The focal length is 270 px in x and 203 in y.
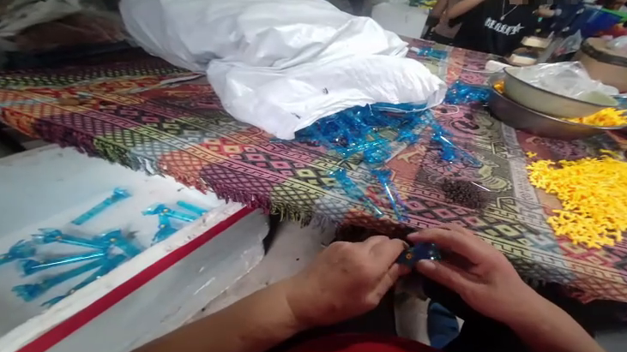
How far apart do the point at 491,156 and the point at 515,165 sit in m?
0.050

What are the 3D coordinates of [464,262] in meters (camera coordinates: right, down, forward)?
(0.141, 0.108, 0.243)

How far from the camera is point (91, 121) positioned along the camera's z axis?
21.21 inches

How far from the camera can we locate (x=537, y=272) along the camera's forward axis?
0.318 metres

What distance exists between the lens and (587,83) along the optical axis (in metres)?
0.461

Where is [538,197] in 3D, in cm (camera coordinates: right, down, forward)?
(38.9, 5.1, 41.4)

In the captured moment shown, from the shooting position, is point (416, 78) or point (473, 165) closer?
point (473, 165)

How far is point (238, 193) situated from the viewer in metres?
0.446

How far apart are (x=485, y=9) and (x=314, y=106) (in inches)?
53.90

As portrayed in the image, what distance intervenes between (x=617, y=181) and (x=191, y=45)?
0.808 meters

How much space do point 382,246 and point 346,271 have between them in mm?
45

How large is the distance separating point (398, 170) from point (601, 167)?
0.428 m

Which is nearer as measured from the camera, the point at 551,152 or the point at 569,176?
the point at 569,176

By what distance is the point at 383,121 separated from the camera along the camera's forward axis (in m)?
0.560

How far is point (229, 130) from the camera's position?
533 millimetres

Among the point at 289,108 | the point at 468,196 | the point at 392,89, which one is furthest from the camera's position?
the point at 392,89

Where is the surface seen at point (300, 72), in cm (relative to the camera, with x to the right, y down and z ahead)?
(-2.2, -25.1, 48.4)

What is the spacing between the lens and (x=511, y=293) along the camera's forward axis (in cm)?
21.5

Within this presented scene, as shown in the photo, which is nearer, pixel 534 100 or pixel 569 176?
pixel 569 176

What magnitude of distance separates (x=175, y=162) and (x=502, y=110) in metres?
0.712

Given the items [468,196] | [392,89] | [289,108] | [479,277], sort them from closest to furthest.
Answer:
[479,277], [468,196], [289,108], [392,89]

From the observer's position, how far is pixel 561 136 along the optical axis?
54.4 centimetres

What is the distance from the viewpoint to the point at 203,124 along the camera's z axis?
21.48 inches
